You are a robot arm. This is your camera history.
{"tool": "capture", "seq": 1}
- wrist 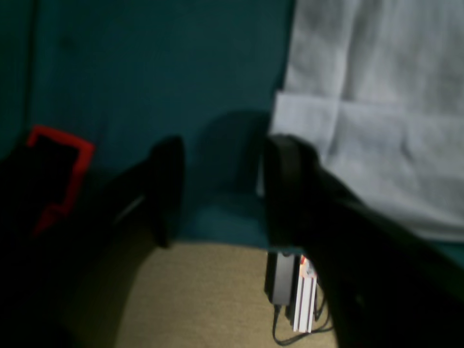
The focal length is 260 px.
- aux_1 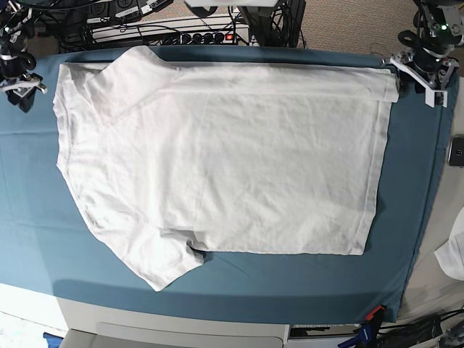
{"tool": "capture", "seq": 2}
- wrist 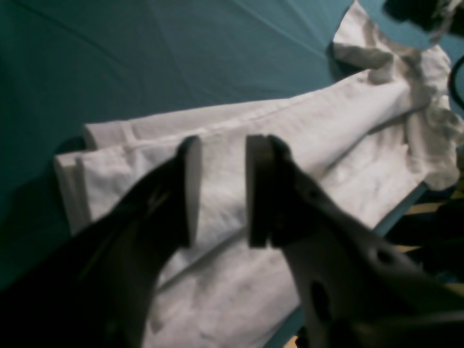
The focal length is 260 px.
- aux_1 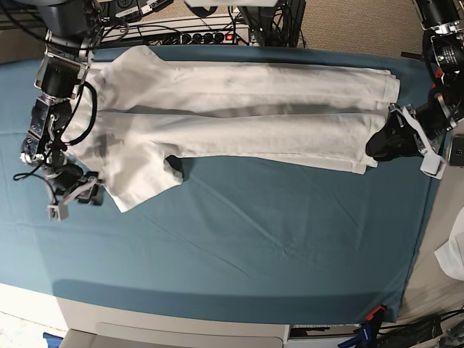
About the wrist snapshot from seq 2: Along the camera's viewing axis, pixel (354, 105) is 333mm out.
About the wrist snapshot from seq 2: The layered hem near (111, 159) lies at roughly 174mm from the camera.
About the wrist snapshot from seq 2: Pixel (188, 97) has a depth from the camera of 256mm.
